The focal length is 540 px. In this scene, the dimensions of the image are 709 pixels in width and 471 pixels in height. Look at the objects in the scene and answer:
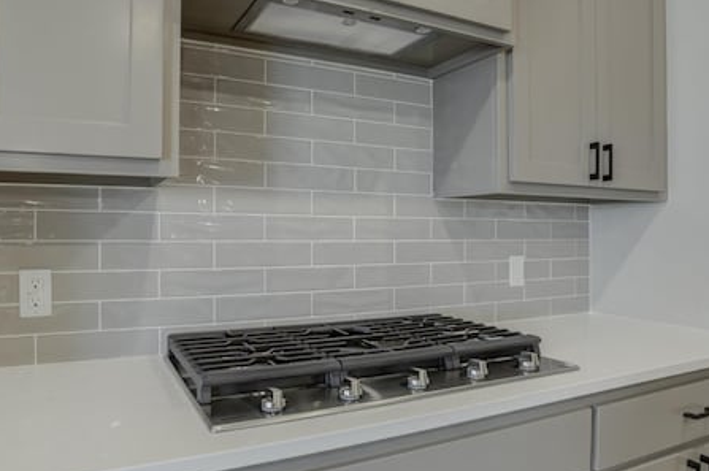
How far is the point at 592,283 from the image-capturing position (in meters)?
2.36

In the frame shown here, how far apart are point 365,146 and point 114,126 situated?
2.93 feet

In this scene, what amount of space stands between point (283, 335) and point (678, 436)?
1.09m

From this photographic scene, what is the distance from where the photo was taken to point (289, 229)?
5.40 feet

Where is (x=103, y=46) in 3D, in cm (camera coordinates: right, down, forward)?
(-52, -39, 106)

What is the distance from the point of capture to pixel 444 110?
1.89 metres

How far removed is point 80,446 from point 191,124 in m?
0.92

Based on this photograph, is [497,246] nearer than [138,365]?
No

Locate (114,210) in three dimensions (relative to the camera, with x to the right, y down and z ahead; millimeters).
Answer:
(-634, -67, 1371)

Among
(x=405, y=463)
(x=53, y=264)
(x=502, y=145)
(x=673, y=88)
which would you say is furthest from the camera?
(x=673, y=88)

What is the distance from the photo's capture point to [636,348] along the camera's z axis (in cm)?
170

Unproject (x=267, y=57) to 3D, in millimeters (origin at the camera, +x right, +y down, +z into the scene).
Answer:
(-263, -531, 1592)

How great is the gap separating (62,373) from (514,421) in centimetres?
105

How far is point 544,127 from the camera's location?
68.9 inches

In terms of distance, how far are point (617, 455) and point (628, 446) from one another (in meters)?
0.05

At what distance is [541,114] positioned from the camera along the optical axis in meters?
1.74

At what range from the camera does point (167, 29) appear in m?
1.14

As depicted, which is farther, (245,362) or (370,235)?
(370,235)

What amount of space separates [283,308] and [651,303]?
1421 mm

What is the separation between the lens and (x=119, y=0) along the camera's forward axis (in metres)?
1.08

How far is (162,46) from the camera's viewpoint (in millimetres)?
1124

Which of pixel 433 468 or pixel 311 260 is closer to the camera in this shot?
pixel 433 468

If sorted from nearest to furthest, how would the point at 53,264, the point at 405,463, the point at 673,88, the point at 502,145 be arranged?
the point at 405,463
the point at 53,264
the point at 502,145
the point at 673,88
